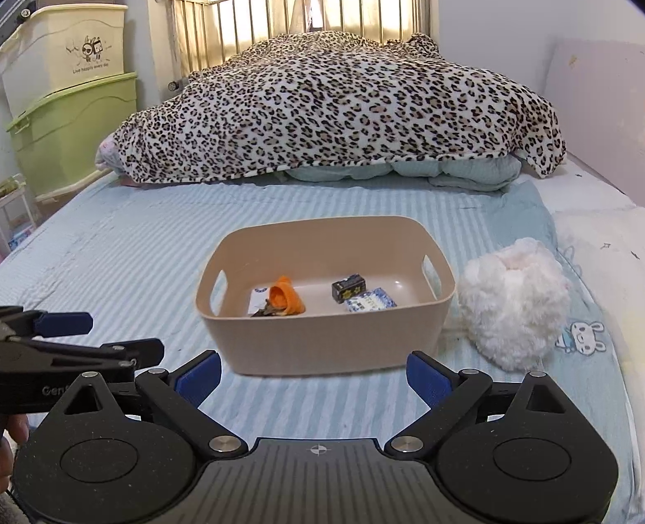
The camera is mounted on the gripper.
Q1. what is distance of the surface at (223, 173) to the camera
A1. 85 centimeters

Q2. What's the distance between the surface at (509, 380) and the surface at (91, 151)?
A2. 161 centimeters

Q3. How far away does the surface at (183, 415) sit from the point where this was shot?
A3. 6 centimeters

